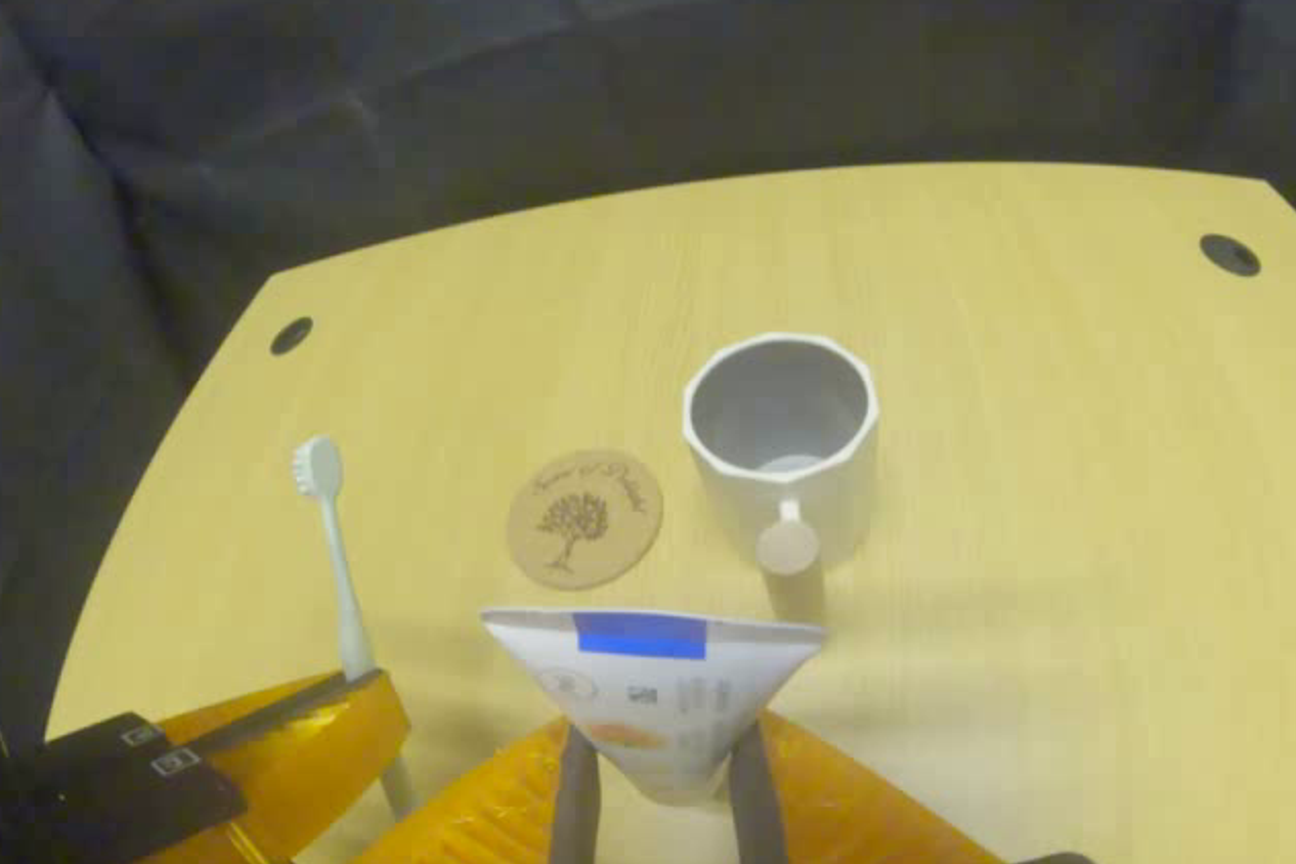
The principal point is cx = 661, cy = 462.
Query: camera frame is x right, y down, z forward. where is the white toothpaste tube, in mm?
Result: (0, 44, 113)
